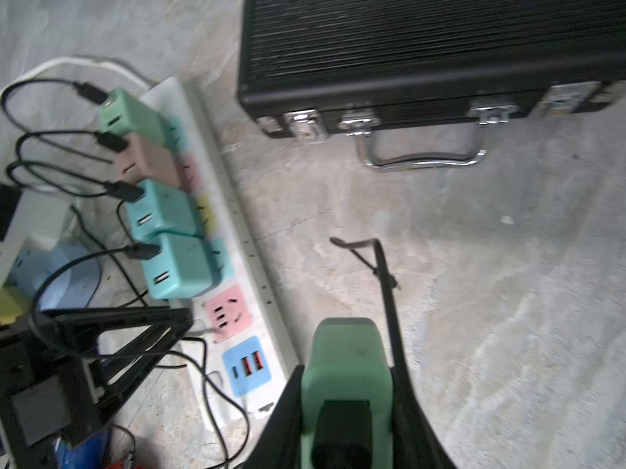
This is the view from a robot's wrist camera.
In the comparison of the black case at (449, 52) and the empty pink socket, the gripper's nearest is the empty pink socket.
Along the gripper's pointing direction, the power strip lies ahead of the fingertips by 167 mm.
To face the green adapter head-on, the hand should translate 0 mm right and 20 mm up.
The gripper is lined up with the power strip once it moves 109 mm left and 8 mm up.
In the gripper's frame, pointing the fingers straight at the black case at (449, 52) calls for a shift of 73 mm right and 110 mm up.
